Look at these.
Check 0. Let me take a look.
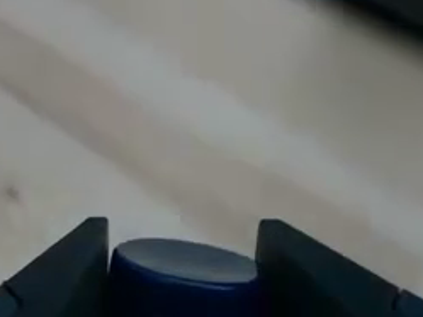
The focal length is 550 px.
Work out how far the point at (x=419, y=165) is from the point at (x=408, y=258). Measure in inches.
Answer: Roughly 1.2 inches.
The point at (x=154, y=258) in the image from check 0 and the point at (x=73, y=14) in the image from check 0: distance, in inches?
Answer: Roughly 5.9 inches.
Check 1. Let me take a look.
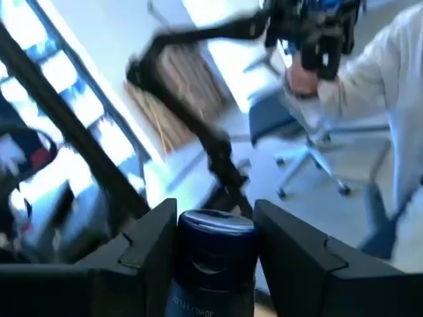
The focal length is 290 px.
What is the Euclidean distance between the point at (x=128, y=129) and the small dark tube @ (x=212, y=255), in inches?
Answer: Roughly 138.4 inches.
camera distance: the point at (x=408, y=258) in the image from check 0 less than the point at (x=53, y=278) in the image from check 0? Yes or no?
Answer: No.
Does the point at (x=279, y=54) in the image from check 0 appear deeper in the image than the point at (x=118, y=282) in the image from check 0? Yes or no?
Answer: Yes.
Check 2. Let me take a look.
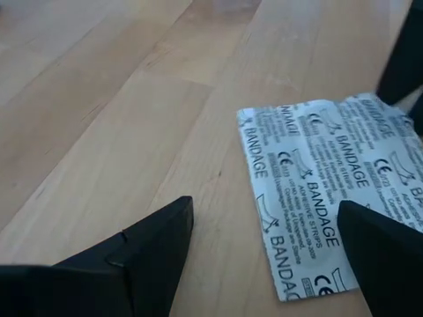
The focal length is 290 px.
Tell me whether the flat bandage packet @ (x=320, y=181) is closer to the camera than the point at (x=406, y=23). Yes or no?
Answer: Yes.
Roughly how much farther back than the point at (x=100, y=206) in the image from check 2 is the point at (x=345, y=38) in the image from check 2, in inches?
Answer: Roughly 1.8 inches.
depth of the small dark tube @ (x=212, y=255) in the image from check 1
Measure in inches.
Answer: Roughly 3.6 inches.
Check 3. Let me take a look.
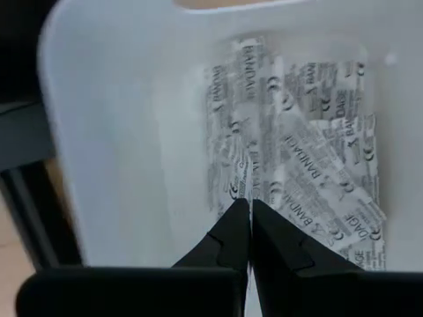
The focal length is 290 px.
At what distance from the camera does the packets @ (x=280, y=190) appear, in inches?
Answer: Roughly 6.4 inches.
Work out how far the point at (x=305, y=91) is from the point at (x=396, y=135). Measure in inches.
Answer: Roughly 2.4 inches.
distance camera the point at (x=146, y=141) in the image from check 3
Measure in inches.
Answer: Roughly 6.9 inches.
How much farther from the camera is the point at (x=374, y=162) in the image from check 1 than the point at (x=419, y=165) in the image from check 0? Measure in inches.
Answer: 20.8 inches.
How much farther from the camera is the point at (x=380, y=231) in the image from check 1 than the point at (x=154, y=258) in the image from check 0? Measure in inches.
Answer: 26.4 inches.
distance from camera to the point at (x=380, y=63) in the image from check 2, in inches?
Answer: Roughly 5.5 inches.
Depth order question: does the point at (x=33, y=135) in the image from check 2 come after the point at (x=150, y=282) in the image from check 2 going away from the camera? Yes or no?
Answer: Yes.
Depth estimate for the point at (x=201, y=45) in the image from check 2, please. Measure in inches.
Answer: Roughly 5.9 inches.
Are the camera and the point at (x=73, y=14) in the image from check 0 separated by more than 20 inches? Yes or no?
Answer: No.
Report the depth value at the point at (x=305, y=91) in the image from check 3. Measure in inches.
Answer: Roughly 6.2 inches.
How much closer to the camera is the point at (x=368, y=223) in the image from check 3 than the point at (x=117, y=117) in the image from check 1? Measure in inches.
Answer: 125.5 inches.
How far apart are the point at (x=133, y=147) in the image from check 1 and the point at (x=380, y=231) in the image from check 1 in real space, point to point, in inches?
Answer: Roughly 120.7 inches.
